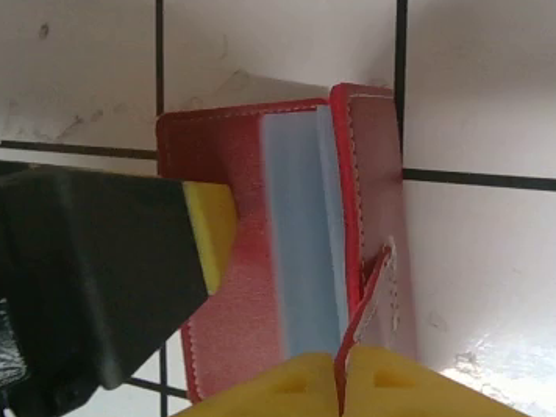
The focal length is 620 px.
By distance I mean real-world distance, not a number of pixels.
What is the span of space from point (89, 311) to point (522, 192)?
5.17 inches

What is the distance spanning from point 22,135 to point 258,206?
0.128 m

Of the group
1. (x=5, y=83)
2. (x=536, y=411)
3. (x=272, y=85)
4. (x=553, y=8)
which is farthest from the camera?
(x=5, y=83)

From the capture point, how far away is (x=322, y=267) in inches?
8.76

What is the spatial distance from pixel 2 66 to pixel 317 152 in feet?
0.539

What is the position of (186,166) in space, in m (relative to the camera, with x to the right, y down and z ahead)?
(-0.036, -0.017, 0.247)

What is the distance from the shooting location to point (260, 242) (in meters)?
0.231

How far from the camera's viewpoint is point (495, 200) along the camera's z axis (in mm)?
195

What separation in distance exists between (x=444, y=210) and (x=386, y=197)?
0.030 metres

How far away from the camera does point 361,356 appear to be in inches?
3.44

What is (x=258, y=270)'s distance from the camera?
0.766 feet

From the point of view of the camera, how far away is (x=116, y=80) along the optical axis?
0.259 m

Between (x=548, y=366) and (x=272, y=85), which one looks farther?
(x=272, y=85)

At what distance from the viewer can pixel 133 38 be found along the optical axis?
0.824 feet

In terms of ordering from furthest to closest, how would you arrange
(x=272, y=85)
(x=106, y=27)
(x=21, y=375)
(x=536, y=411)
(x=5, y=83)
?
(x=5, y=83), (x=106, y=27), (x=272, y=85), (x=536, y=411), (x=21, y=375)

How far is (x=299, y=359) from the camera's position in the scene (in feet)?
0.287

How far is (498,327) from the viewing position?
201mm

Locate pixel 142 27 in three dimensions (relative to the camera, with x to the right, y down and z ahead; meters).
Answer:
(-0.054, -0.073, 0.248)

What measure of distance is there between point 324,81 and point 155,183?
76 mm

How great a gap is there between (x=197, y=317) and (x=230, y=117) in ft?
0.258

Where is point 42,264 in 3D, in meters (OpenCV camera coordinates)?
(-0.058, 0.014, 0.158)

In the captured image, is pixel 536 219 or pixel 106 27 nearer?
pixel 536 219

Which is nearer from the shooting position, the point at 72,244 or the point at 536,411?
the point at 72,244
